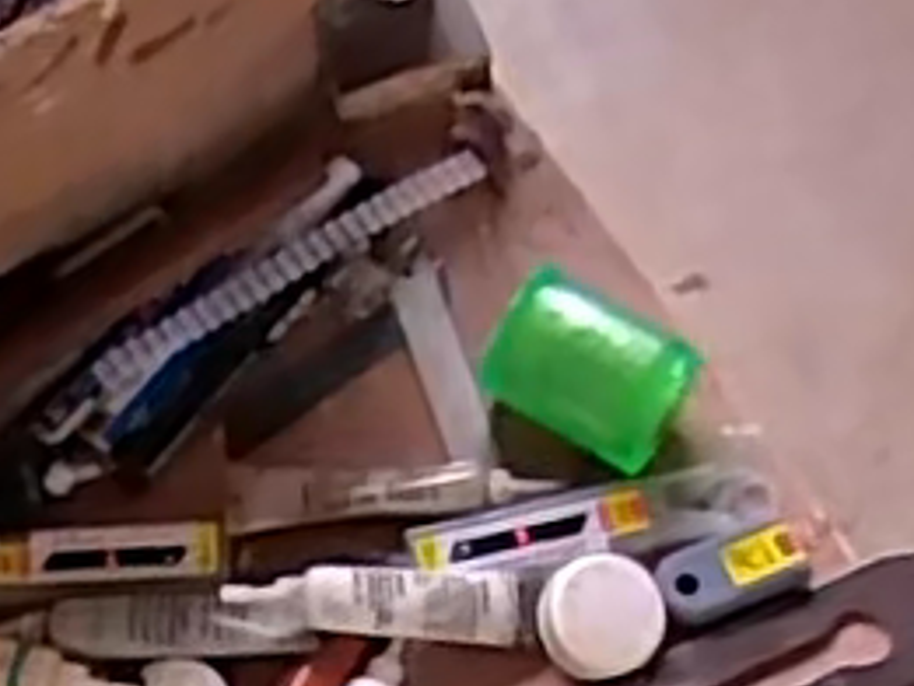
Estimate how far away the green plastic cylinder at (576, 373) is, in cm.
67.2
